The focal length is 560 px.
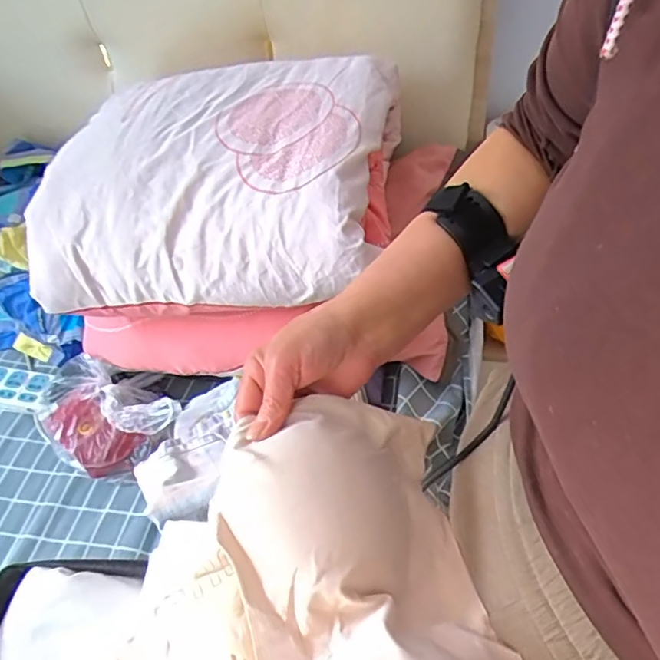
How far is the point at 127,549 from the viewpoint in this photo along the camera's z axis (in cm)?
76.9

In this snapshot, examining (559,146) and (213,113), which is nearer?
(559,146)

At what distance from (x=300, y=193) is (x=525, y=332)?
46.6 centimetres

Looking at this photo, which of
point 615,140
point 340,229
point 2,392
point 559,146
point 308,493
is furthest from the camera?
point 2,392

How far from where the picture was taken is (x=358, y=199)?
646mm

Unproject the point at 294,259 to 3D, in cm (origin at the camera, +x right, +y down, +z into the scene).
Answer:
(-4.2, -8.4, 66.1)

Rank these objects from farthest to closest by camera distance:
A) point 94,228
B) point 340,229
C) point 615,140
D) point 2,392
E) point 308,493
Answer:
point 2,392
point 94,228
point 340,229
point 308,493
point 615,140

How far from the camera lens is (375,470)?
1.178ft

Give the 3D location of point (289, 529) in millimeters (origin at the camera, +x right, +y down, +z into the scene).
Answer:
(-23, 113, 317)

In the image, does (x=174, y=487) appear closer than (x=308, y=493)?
No

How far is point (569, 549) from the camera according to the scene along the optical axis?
0.839 ft

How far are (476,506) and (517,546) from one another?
0.042 metres

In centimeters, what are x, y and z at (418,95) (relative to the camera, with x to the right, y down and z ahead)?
(14.6, -38.5, 92.0)

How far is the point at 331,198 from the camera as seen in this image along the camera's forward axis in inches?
25.25

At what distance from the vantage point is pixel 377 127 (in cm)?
71.7

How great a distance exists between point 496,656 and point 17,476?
803 millimetres

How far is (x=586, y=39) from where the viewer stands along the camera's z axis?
0.272 metres

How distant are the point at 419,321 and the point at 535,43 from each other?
82.2 cm

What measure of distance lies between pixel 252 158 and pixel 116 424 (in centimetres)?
44.3

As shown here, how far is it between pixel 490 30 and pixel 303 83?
0.379 m

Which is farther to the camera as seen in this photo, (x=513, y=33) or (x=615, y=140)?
(x=513, y=33)

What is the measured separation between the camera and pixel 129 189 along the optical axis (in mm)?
701

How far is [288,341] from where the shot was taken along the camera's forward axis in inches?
14.56
